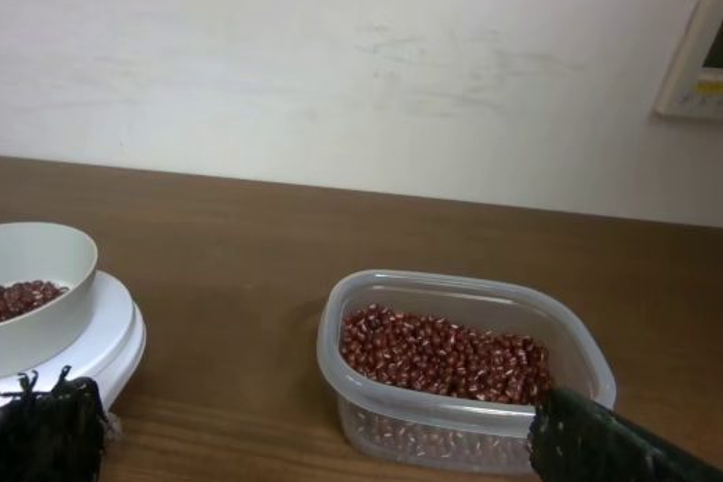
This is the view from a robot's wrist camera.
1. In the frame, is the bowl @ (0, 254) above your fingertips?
yes
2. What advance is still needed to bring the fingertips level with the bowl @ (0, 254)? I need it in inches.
8.2 inches
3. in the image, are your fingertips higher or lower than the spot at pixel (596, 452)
higher
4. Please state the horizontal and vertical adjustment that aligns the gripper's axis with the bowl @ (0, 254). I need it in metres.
left 0.230 metres, down 0.069 metres
